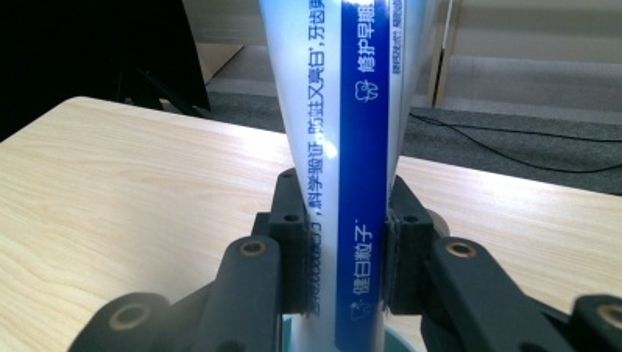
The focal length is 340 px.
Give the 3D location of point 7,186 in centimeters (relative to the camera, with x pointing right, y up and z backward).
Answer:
(-35.7, -1.2, -39.0)

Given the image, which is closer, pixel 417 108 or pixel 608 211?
pixel 608 211

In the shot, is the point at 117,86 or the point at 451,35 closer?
the point at 451,35

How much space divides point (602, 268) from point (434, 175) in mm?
139

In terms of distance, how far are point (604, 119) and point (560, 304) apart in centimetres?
145.7

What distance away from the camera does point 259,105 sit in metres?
1.662

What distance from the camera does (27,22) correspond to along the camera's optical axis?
993 mm

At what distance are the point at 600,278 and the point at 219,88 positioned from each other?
181.3 cm

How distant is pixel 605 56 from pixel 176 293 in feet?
4.823

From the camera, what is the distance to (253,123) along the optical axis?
1.559 metres

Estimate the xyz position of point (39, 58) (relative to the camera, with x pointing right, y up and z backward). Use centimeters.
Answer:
(-85.9, 37.3, -105.1)

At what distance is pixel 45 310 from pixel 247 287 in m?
0.309

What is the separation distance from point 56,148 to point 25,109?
33.54 inches

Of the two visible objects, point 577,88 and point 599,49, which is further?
point 577,88

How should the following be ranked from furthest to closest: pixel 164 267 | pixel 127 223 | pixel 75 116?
pixel 75 116, pixel 127 223, pixel 164 267

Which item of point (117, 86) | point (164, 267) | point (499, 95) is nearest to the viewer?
point (164, 267)

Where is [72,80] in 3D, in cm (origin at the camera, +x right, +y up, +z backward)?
(-83.9, 33.8, -117.0)

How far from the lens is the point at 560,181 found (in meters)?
1.138

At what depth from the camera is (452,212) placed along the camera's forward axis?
29.2cm

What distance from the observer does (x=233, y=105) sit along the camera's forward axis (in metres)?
1.690

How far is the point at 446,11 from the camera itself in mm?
1199

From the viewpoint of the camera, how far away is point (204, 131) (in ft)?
1.368

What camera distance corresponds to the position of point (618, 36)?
1080mm
